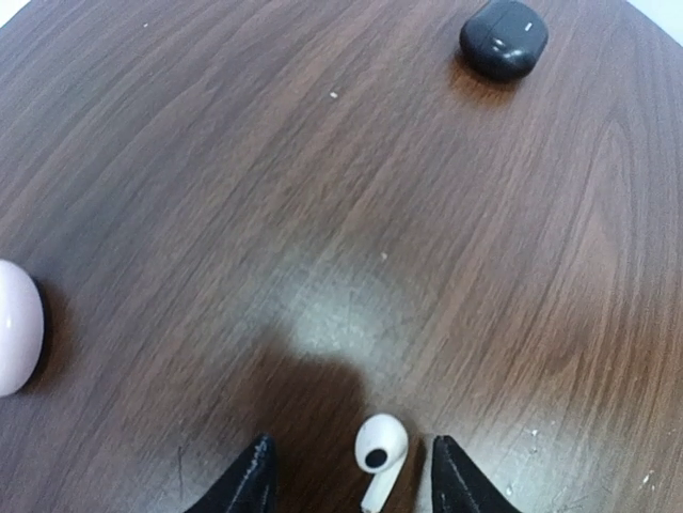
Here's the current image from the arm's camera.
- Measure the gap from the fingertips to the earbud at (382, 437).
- I estimate 1.0 centimeters.
